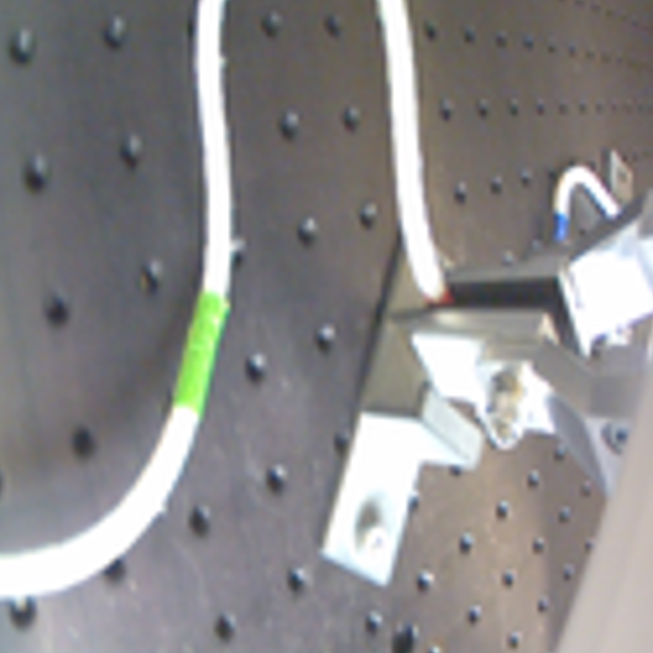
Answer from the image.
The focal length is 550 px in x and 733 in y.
Question: I want to know how far pixel (122, 65) is from pixel (629, 336).
1. 0.29 m 2. 0.43 m 3. 0.91 m 4. 0.63 m
Answer: 1. 0.29 m

Question: Judging from the image, how far is pixel (180, 70) from pixel (284, 54)?
1. 0.05 m 2. 0.03 m
Answer: 2. 0.03 m

Question: camera to pixel (305, 592) distance pls
1. 0.22 m 2. 0.16 m
Answer: 2. 0.16 m

Question: Where along the depth axis is pixel (284, 54), counting from the camera?
1. 0.09 m 2. 0.16 m
Answer: 2. 0.16 m

Question: For this image, determine the depth of pixel (258, 143).
1. 0.26 m 2. 0.15 m
Answer: 2. 0.15 m

